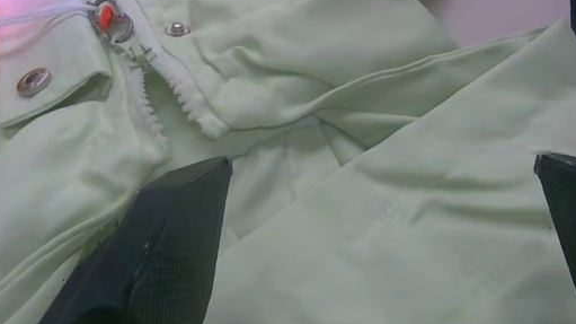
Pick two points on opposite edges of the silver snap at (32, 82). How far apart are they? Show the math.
True size ≈ 1.3 cm
Endpoints: (20, 95), (46, 69)
Apparent size = √((46 - 20)² + (95 - 69)²) = 37 px
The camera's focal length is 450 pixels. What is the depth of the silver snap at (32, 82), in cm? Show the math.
Distance = focal length · true size / apparent size = 450 · 1.3 / 37 = 15.8 cm
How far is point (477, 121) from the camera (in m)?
0.150
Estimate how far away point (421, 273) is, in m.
0.119
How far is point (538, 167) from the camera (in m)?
0.103
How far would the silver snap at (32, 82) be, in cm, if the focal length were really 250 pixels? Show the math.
Distance = focal length · true size / apparent size = 250 · 1.3 / 37 = 8.8 cm
